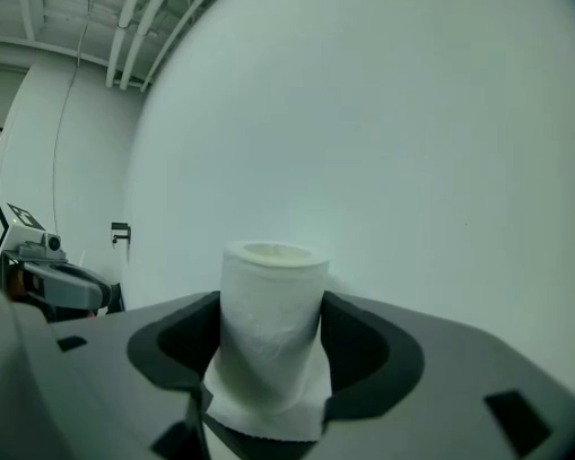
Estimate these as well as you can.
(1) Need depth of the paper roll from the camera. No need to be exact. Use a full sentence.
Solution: In this image, the depth of the paper roll is roughly 9 cm.
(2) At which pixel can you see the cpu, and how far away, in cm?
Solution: No cpu in view, so I can't say.
